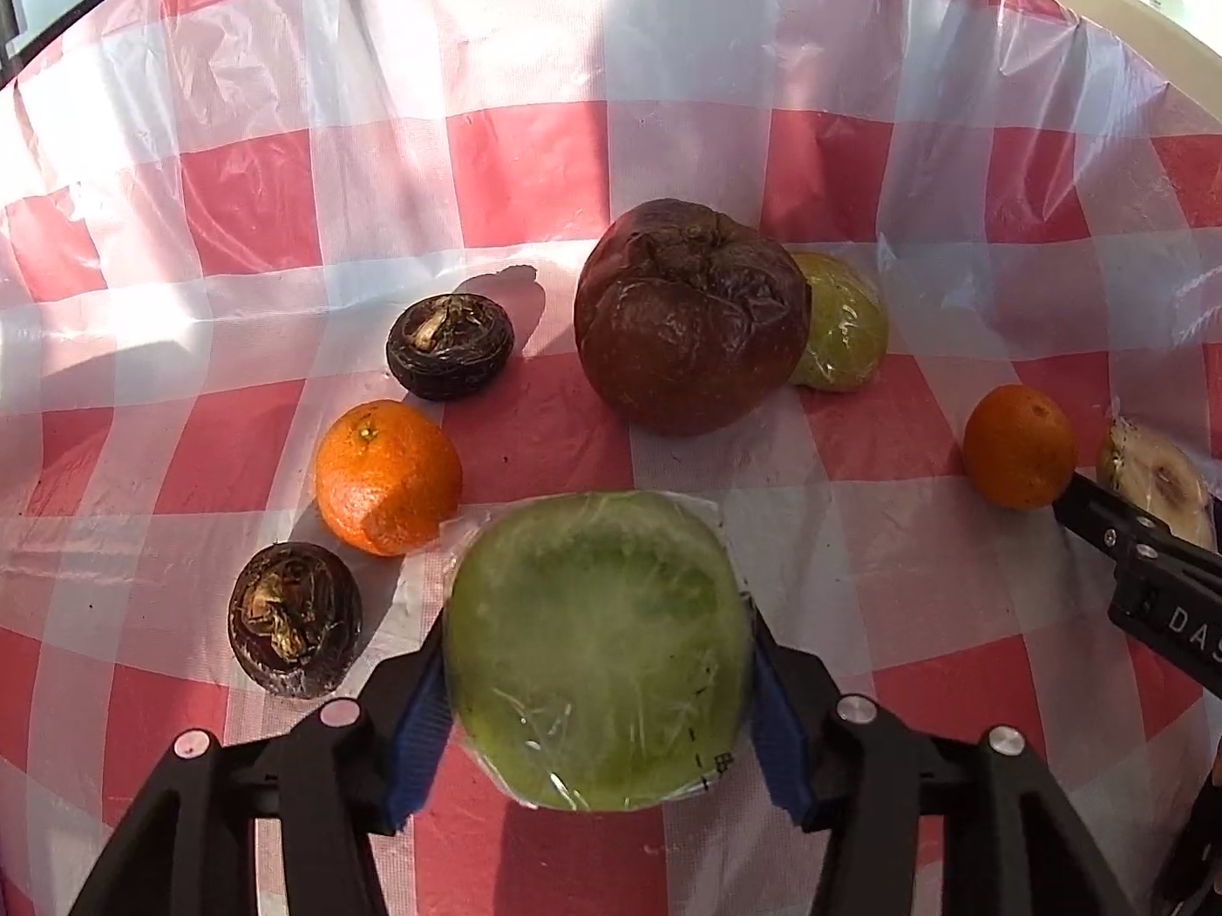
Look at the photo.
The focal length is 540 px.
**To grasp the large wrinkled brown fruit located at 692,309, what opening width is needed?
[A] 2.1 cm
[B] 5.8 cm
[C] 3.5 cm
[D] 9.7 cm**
B

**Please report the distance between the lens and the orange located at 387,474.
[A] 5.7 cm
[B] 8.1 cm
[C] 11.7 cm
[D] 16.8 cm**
C

